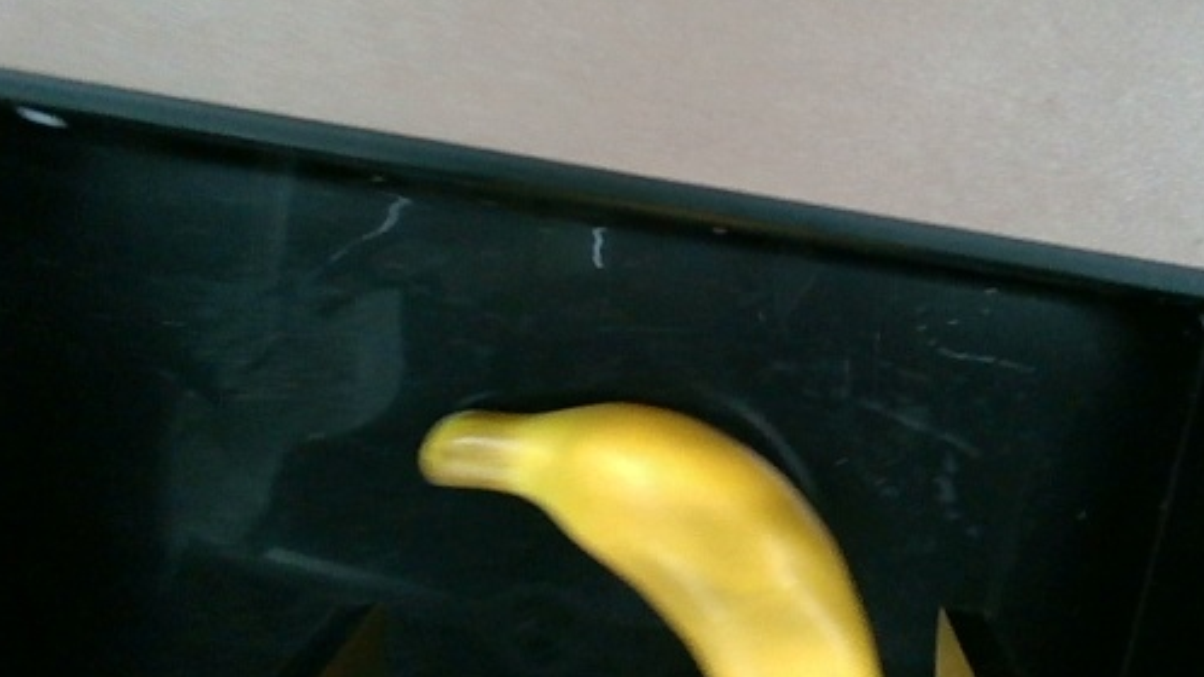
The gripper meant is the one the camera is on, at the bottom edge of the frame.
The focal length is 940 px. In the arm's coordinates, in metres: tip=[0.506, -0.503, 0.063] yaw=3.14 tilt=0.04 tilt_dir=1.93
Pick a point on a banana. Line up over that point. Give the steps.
Banana: pixel (661, 496)
Going straight down, the gripper lands at: (670, 570)
Offset right in the picture ≈ -0.002 m
Offset up in the picture ≈ 0.017 m
Picture right, in the arm's axes = (cos(yaw), sin(yaw)) = (cos(3.14), sin(3.14)) = (-1.000, 0.002)
Picture up, in the arm's axes = (-sin(yaw), cos(yaw)) = (-0.002, -1.000)
Move = offset right × picture right + offset up × picture up = -0.002 × (-1.000, 0.002) + 0.017 × (-0.002, -1.000) = (0.002, -0.017) m
Target = tip + move = (0.506, -0.503) + (0.002, -0.017) = (0.508, -0.520) m
Distance to move = √(0.002² + (-0.017)²) = 0.017 m
Lined up before the move (within 0.02 m)? 0.017 < 0.02, so yes
